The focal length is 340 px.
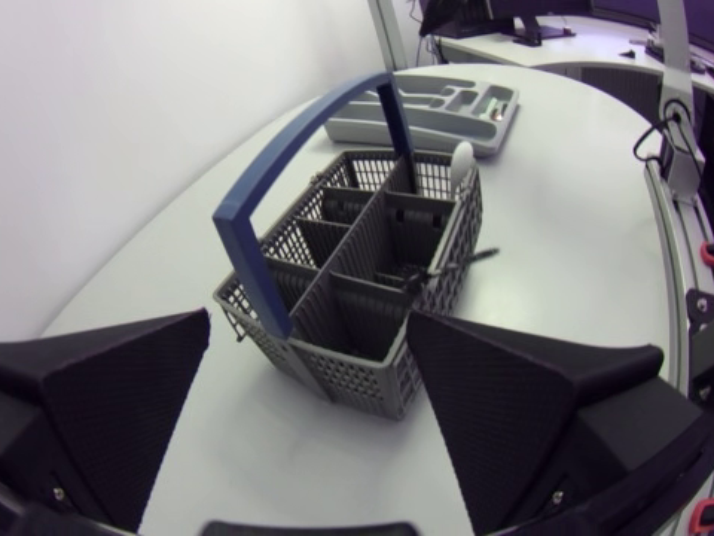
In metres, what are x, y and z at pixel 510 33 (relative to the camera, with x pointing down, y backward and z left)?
(-0.966, -1.079, -0.707)

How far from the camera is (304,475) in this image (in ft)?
0.801

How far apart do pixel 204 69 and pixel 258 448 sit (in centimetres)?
78.5

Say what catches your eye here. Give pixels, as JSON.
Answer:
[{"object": "grey mesh blue-handled cutlery basket", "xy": [359, 276]}]

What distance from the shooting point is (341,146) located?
630 millimetres

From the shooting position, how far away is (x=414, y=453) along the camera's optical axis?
0.796ft

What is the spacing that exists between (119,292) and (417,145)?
1.875 ft

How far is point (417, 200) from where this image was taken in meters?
0.288

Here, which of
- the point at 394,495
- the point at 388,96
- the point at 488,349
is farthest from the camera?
the point at 388,96

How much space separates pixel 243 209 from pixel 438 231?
0.632 feet

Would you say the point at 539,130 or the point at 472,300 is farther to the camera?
the point at 539,130

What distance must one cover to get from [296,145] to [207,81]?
69.0 cm

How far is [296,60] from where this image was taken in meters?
0.876

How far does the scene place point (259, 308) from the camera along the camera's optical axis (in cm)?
18.9

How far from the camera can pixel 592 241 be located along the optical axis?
336mm

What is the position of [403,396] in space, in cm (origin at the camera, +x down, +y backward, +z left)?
(9.1, -22.7, -3.5)

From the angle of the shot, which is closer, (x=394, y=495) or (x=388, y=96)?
(x=394, y=495)

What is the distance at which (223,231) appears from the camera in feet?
0.506
